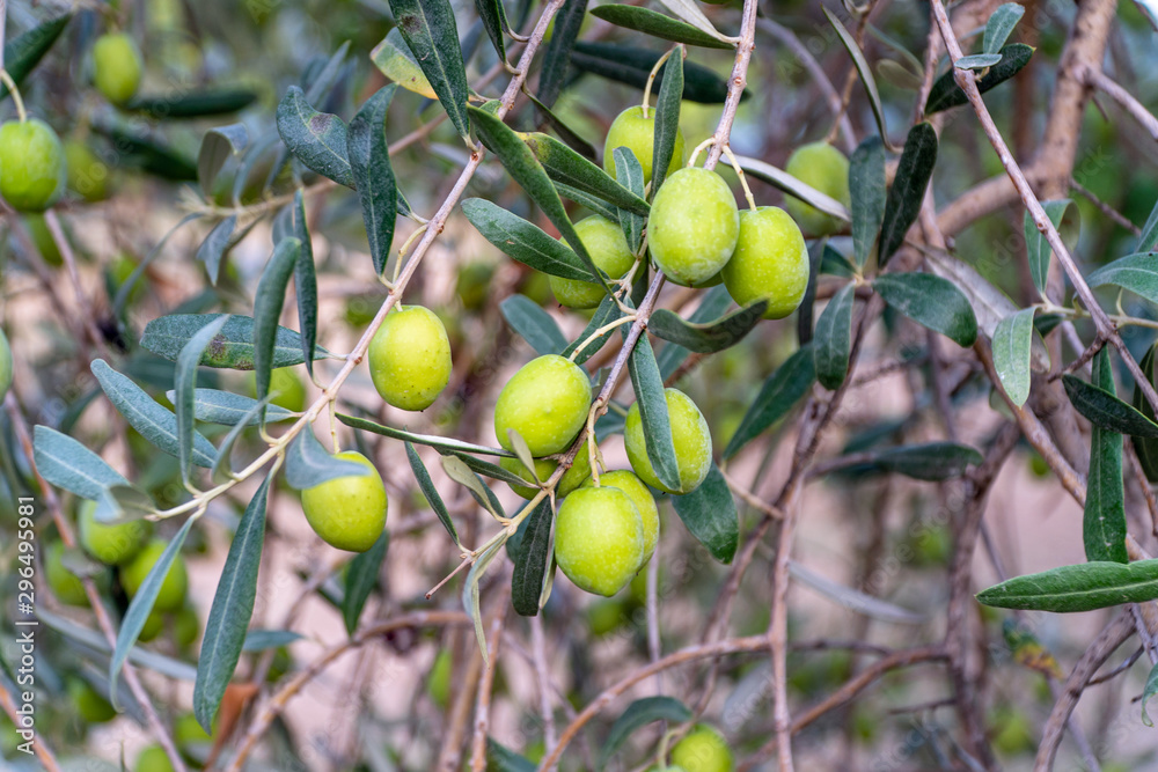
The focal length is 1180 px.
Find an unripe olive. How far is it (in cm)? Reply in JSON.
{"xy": [693, 226], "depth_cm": 21.3}
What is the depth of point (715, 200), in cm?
21.4
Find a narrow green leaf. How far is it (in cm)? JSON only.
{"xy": [231, 611], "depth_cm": 24.1}
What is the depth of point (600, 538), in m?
0.225
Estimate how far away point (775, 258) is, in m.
0.230
